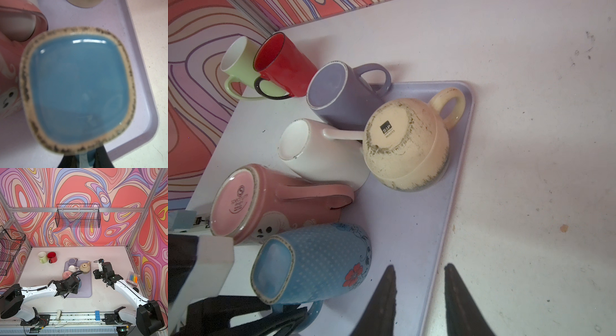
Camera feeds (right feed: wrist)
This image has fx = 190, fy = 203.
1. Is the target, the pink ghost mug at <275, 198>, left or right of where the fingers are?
Left, as far as I can tell.
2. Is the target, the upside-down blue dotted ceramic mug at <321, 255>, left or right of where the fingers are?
Left, as far as I can tell.
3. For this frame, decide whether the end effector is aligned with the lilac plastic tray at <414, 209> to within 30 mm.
No.
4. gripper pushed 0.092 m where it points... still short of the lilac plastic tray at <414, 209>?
Yes.
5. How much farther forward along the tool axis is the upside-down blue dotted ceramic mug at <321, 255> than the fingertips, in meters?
Roughly 0.071 m ahead of the tips.
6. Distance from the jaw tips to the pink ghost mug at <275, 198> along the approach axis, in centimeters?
Roughly 10.8 cm ahead of the tips.
